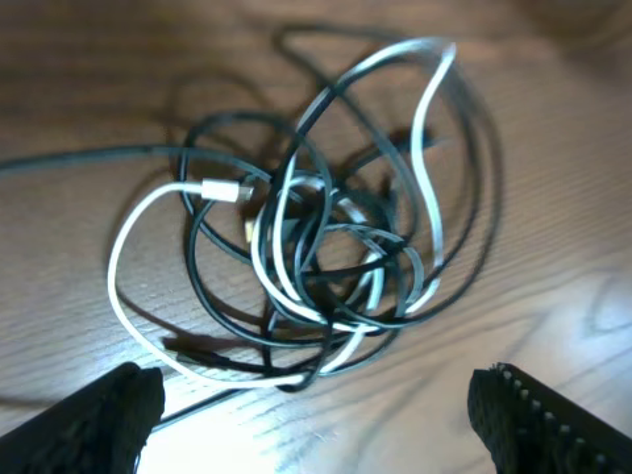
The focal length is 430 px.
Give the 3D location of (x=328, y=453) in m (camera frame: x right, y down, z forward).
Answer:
(0.007, 0.127, 0.249)

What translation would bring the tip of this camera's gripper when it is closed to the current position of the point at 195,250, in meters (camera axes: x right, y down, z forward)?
(-0.059, -0.027, 0.117)

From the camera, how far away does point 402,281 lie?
0.851 feet

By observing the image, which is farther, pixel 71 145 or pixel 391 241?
pixel 391 241

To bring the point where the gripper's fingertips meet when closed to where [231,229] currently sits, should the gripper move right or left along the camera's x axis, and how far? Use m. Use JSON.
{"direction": "left", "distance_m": 0.044}

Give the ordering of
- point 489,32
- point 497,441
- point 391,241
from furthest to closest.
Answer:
point 489,32
point 391,241
point 497,441

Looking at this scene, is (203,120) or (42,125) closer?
(42,125)

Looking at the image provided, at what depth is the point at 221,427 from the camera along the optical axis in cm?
22.3

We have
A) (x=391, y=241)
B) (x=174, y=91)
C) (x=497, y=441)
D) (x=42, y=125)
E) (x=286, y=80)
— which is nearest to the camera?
(x=497, y=441)

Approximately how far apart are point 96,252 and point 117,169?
40 millimetres

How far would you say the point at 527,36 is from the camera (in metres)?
0.304

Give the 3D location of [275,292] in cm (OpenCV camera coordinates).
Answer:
(-2.0, 2.8, 21.8)

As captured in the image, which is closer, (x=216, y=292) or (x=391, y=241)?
(x=216, y=292)

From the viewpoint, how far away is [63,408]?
0.071 m

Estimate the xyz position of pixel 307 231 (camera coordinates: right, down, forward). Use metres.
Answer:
(-0.004, -0.003, 0.226)

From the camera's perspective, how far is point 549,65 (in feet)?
1.031

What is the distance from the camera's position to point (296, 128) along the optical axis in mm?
233

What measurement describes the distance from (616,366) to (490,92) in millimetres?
259

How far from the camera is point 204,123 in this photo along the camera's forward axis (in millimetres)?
214

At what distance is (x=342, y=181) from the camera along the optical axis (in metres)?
0.244

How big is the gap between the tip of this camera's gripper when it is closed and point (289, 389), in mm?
150

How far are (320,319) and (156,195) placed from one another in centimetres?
10.5

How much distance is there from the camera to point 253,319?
0.228 meters

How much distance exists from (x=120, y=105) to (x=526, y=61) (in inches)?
10.70

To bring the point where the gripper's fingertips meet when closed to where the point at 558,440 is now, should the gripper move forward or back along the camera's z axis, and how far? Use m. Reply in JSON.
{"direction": "back", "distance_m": 0.027}

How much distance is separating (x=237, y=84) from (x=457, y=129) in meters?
0.146

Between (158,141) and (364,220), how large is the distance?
0.389ft
